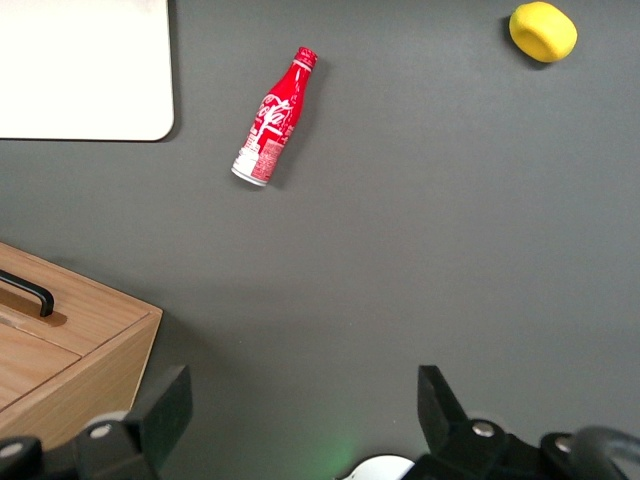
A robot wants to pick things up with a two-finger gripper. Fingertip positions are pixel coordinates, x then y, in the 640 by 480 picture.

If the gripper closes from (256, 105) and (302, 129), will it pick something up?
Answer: Yes

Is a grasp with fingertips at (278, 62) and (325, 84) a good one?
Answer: No

